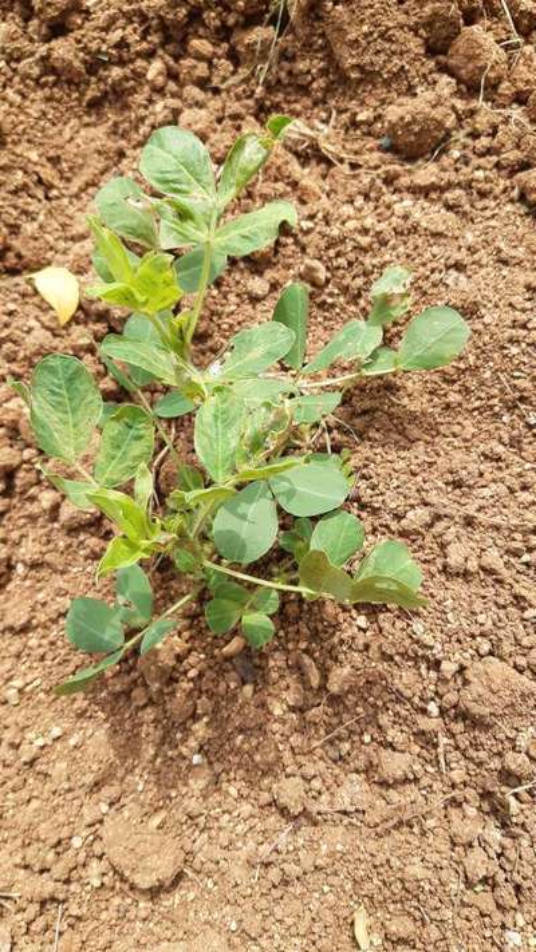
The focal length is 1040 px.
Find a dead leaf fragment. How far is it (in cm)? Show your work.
Position in the image: (58, 291)
Edge pixels: (44, 268), (71, 316)
Span in the image = sqrt((71 - 44)^2 + (316 - 268)^2) = 55 px
Physical span: about 2.7 cm
Distance from the camera = focal length * physical span / span in the image = 1040 * 2.7 / 55 = 51.1 cm
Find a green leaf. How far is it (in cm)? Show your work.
Position in the image: (63, 406)
Edge pixels: (60, 354), (66, 461)
Span in the image = sqrt((66 - 60)^2 + (461 - 354)^2) = 107 px
Physical span: about 4.3 cm
Distance from the camera = focal length * physical span / span in the image = 1040 * 4.3 / 107 = 41.8 cm
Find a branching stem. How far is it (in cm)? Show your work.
Position in the image: (201, 284)
Edge pixels: (186, 352), (215, 212)
Span in the image = sqrt((215 - 186)^2 + (352 - 212)^2) = 143 px
Physical span: about 5.8 cm
Distance from the camera = focal length * physical span / span in the image = 1040 * 5.8 / 143 = 42.2 cm
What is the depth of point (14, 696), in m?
0.47
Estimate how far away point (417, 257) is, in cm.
51.3
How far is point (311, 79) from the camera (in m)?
0.56
